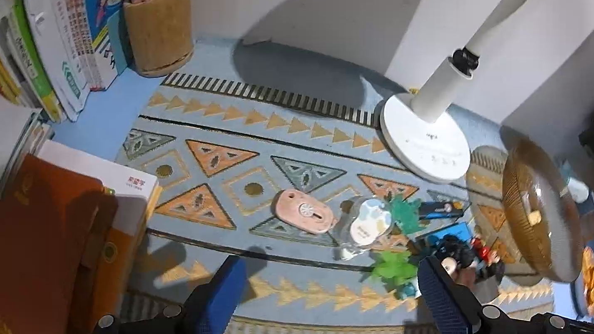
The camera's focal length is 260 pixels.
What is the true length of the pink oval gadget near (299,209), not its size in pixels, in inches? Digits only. 2.4
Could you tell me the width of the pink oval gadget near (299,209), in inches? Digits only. 1.3
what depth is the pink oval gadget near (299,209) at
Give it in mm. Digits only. 246
